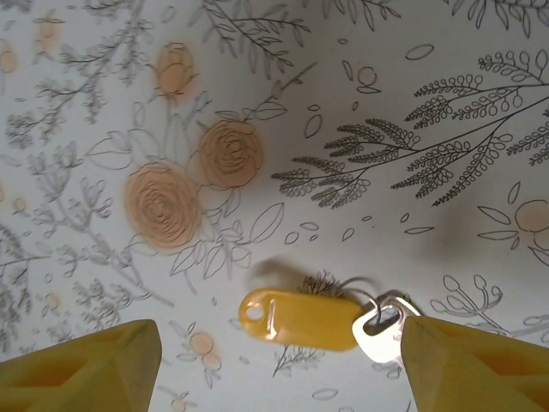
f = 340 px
distance camera the tiny yellow-headed key
126 mm
How long is it, the tiny yellow-headed key?
43 mm
What's the tiny yellow-headed key's width?
21 mm
